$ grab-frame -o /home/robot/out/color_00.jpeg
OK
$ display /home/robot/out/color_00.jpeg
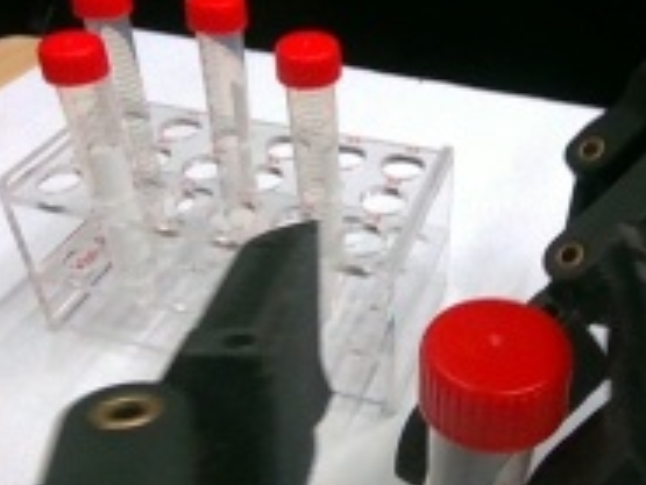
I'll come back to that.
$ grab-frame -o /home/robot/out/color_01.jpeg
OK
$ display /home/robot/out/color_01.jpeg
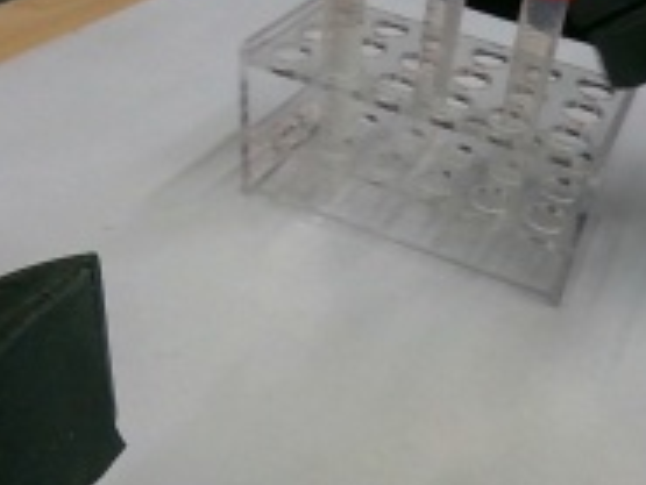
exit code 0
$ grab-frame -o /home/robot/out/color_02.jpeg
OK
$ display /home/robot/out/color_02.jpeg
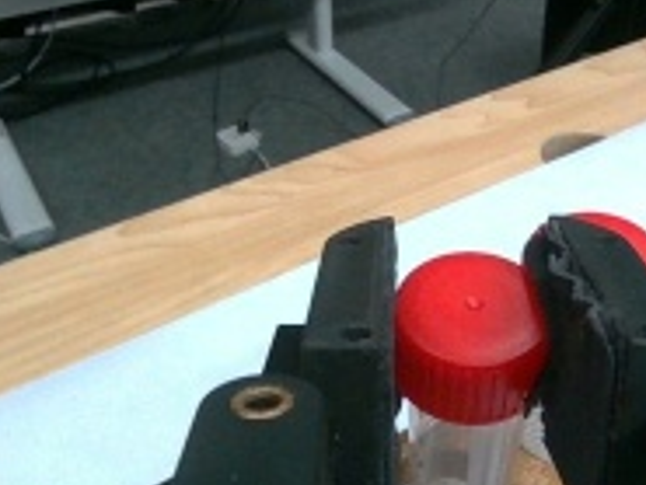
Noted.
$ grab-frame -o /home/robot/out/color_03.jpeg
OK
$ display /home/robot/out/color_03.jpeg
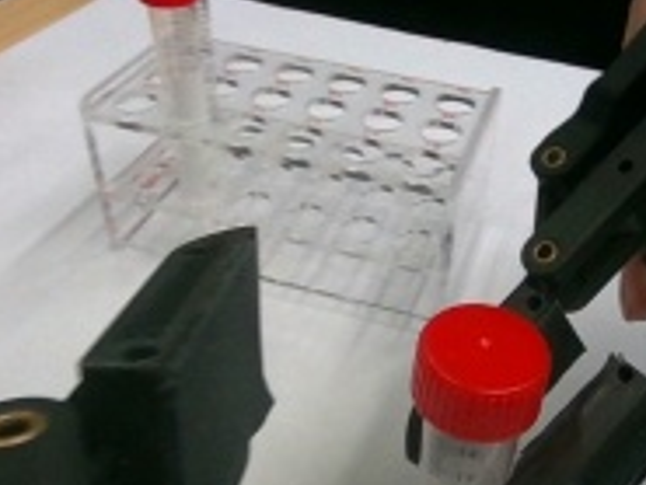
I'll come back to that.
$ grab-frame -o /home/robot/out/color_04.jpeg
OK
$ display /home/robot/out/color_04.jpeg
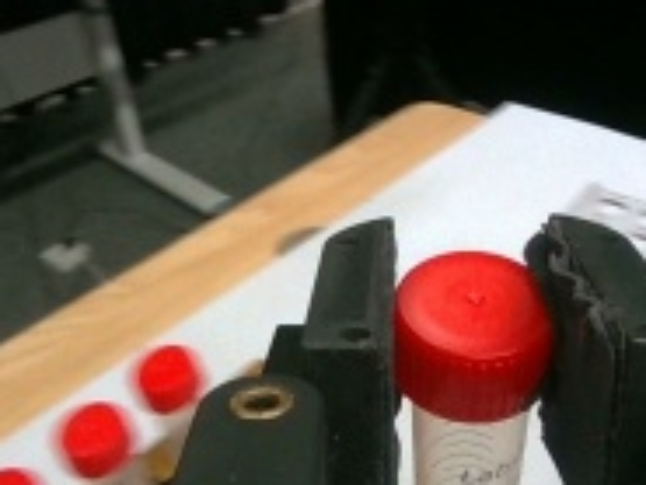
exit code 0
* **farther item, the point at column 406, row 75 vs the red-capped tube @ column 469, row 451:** the point at column 406, row 75
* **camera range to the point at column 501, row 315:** 0.09 m
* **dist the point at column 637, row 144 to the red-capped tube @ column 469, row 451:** 0.57 m
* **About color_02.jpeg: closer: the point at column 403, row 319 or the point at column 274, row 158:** the point at column 403, row 319
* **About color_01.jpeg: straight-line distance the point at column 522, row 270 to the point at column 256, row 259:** 0.11 m
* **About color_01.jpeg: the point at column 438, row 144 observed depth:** 0.29 m
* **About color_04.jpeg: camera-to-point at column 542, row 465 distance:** 0.35 m
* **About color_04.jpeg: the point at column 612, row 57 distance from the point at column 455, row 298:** 1.23 m
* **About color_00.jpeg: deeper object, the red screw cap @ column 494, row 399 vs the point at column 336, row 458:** the point at column 336, row 458
